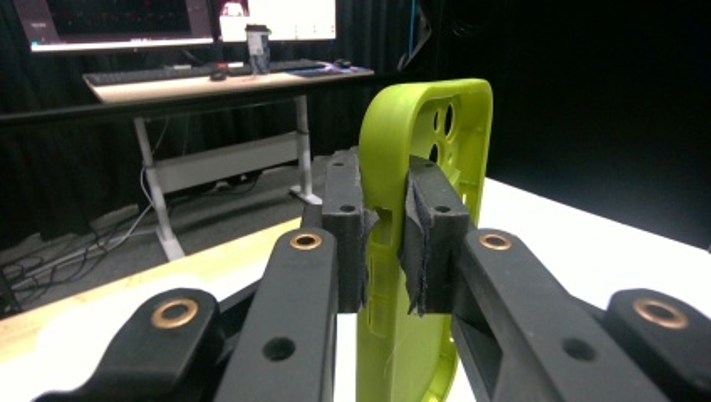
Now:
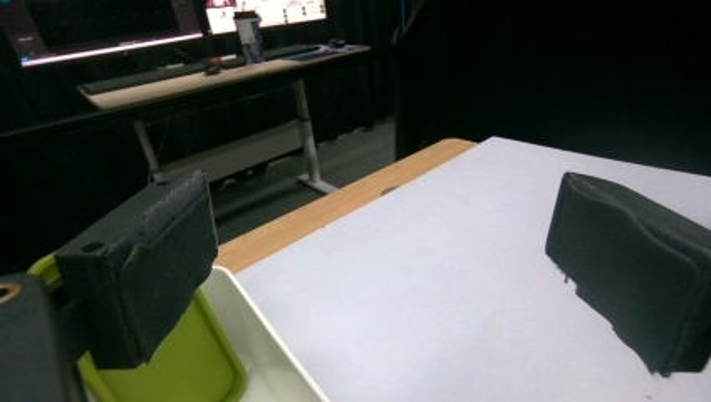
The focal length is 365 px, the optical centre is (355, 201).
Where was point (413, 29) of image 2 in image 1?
[417, 59]
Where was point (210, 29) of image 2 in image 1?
[221, 36]
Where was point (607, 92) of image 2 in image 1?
[592, 143]
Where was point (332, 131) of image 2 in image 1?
[330, 146]
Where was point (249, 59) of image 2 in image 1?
[255, 70]
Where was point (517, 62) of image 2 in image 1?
[511, 103]
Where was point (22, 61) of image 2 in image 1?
[32, 45]
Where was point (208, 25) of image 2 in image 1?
[220, 32]
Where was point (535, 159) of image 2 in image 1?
[513, 201]
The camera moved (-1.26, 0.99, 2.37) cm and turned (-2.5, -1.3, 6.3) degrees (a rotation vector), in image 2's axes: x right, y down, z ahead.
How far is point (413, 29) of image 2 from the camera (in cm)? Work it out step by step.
Same point in image 1: (417, 59)
Lens distortion: small
Without the rotation = (417, 59) rotated by (2.5, 1.3, -6.3) degrees = (410, 33)
Parallax in y = 33 − 29 = 4 px, too small to triangulate
Depth by eye ≈ 140.6 cm
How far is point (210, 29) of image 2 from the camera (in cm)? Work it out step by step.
Same point in image 1: (221, 36)
Lens distortion: small
Without the rotation = (221, 36) rotated by (2.5, 1.3, -6.3) degrees = (209, 34)
Parallax in y = 34 − 29 = 5 px, too small to triangulate
Depth by eye ≈ 148.9 cm
